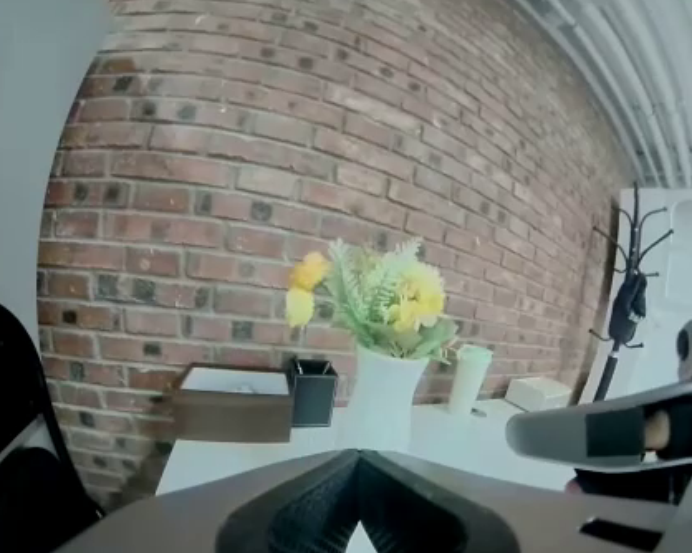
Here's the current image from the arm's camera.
<question>Estimate the distance from the camera to the surface at [427, 163]. Use meters. Leave out the unit.</question>
<answer>0.594</answer>
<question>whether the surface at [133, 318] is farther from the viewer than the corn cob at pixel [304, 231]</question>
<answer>can't see any corn cob</answer>
<question>Point to any flowers.</question>
<answer>[381, 297]</answer>
